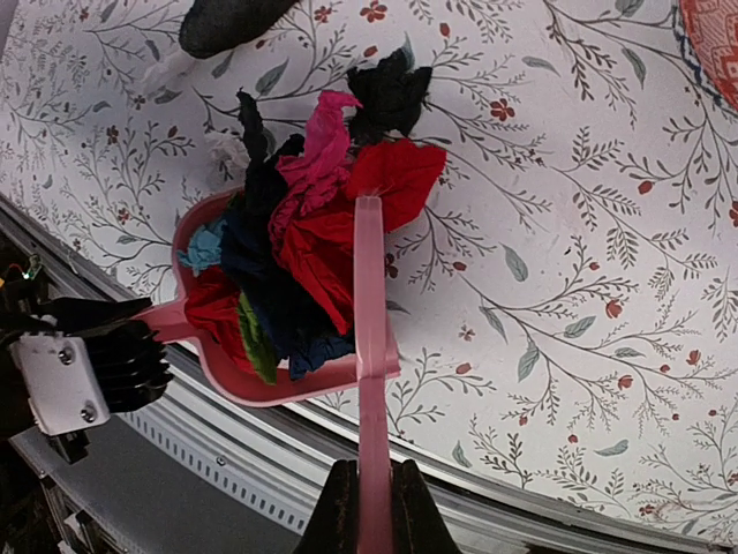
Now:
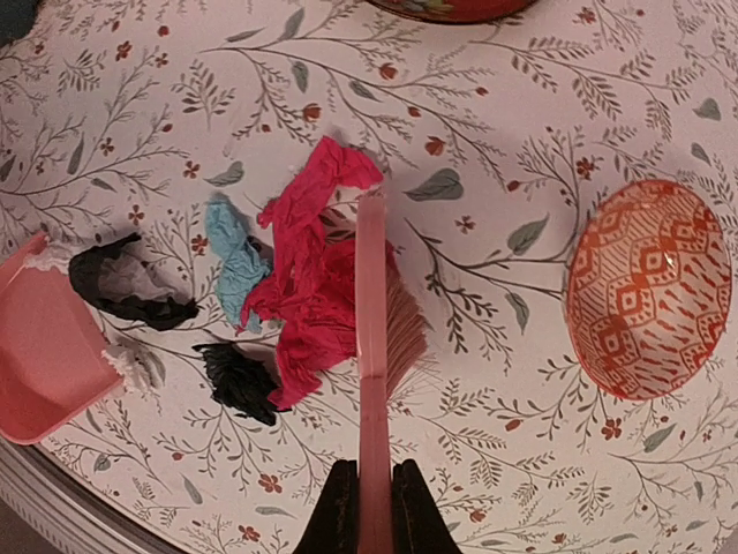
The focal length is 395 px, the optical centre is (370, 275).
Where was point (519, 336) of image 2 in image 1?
[640, 90]
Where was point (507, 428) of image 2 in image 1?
[641, 191]
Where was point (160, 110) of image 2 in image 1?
out of view
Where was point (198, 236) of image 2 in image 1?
[322, 7]
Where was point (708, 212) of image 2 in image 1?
out of view
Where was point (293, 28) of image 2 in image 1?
out of view
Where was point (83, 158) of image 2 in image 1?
out of view
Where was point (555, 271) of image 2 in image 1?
[662, 35]
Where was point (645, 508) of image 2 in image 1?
out of view
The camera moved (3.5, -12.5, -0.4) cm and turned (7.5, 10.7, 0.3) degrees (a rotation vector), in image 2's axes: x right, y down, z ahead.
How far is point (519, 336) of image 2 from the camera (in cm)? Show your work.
Same point in image 1: (640, 90)
Lens distortion: too large to triangulate
Estimated depth ≈ 22.9 cm
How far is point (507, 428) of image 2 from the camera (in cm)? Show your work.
Same point in image 1: (641, 191)
Lens distortion: too large to triangulate
Estimated depth ≈ 23.6 cm
